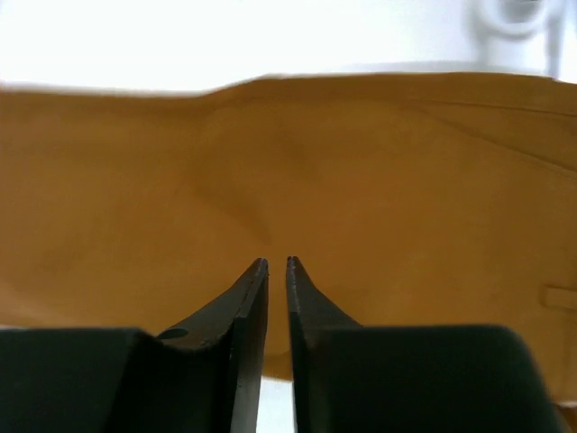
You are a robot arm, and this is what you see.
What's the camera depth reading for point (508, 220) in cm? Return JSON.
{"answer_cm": 28.7}

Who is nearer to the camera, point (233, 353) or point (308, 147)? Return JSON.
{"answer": "point (233, 353)"}

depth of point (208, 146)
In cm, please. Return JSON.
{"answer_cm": 30.5}

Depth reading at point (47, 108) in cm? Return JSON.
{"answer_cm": 31.3}

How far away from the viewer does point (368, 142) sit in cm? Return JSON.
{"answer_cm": 30.1}

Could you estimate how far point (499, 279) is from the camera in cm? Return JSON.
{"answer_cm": 28.1}

